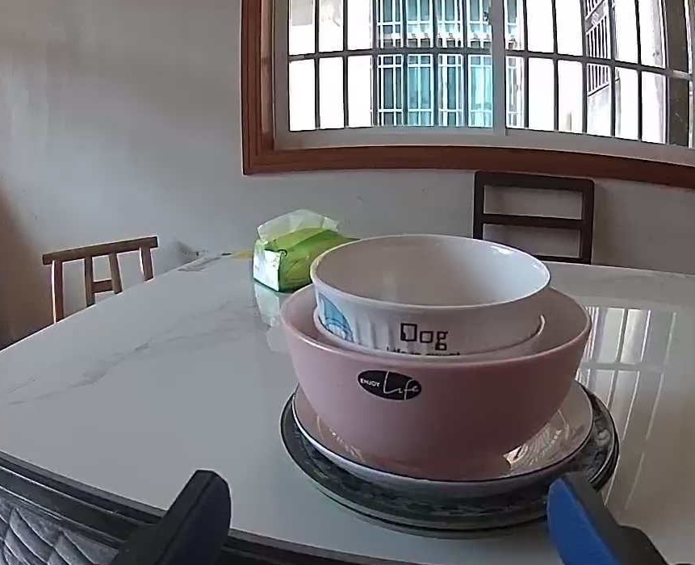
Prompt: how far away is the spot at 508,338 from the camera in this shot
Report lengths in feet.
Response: 0.6ft.

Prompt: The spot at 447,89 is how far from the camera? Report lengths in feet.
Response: 4.9ft.

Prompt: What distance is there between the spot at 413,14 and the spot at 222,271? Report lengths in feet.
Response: 3.8ft.

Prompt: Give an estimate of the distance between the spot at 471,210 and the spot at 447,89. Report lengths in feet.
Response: 1.5ft.

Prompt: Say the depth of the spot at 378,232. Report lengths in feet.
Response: 4.8ft.

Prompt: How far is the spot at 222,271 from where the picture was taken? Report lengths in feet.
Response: 2.7ft.

